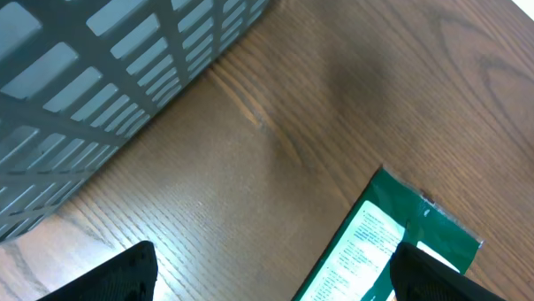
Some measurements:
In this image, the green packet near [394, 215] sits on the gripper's right.
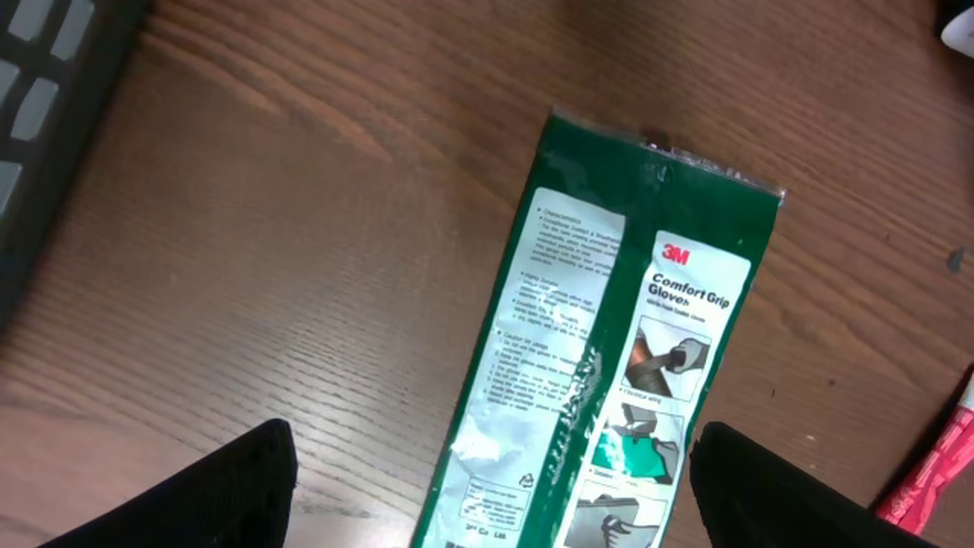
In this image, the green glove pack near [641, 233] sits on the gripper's right.
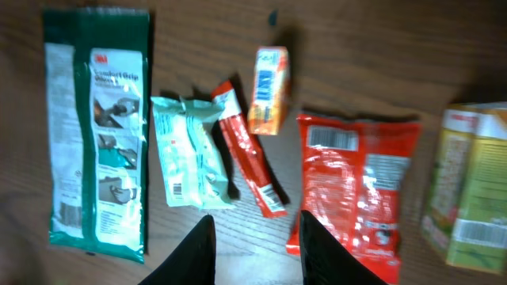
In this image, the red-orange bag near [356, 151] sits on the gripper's right.
